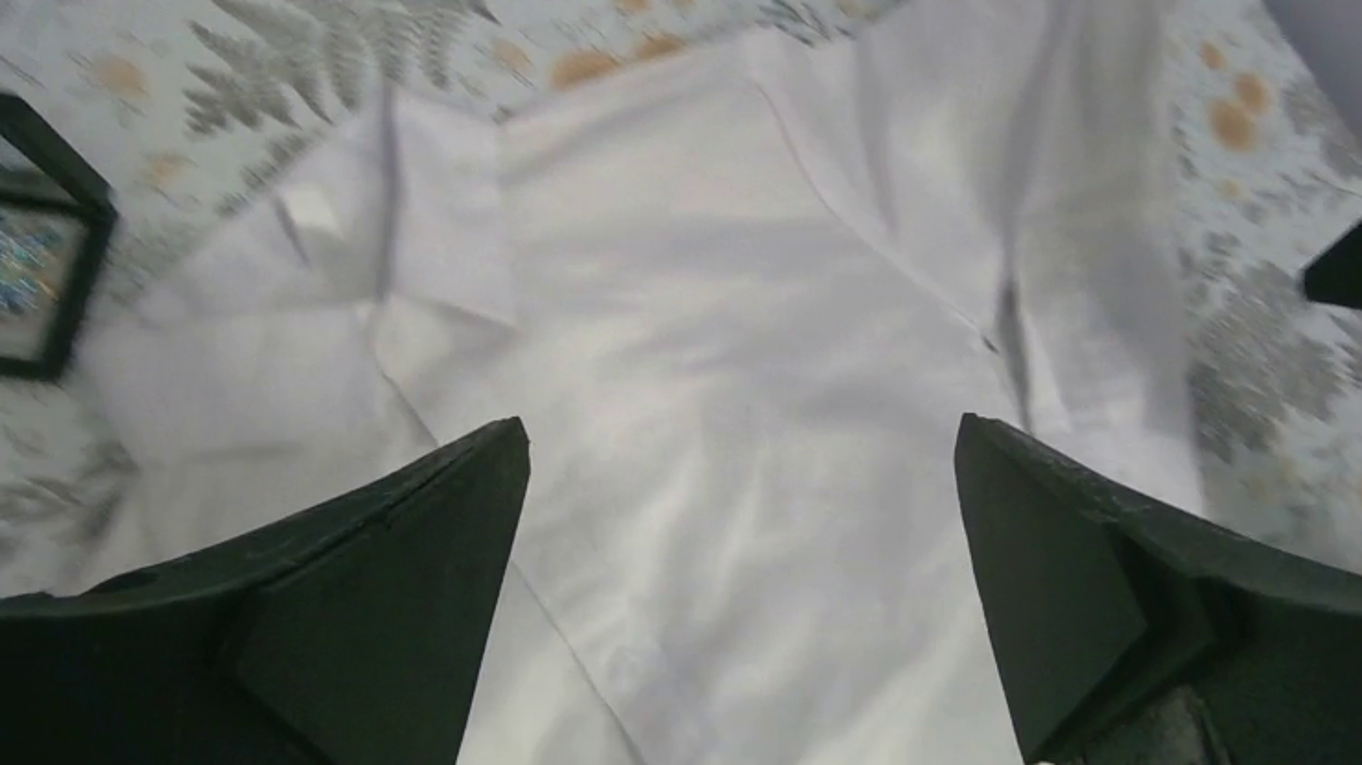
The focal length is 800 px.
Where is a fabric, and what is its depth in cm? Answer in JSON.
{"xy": [697, 268], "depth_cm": 37.5}
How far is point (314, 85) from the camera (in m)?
0.34
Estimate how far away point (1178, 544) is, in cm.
8.4
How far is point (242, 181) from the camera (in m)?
0.32
